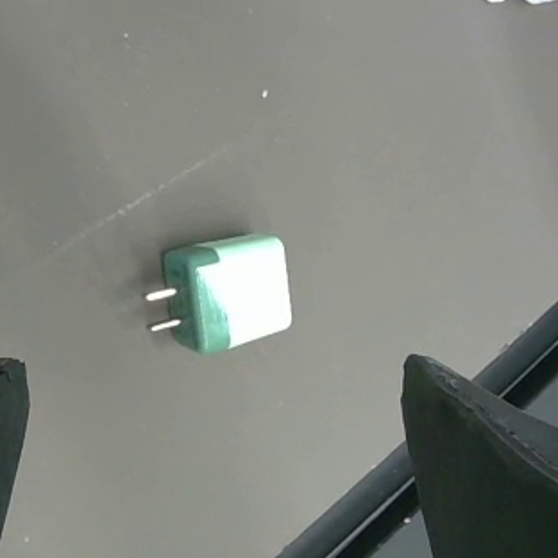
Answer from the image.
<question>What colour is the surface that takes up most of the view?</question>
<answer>Grey</answer>
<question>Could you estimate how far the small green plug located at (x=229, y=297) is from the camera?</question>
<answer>10.8 inches</answer>
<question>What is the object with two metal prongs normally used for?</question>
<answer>It plugs into a wall outlet to power or charge a device.</answer>
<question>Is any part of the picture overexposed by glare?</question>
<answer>Yes, the plug's bright face</answer>
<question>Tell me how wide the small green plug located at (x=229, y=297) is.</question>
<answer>2.1 inches</answer>
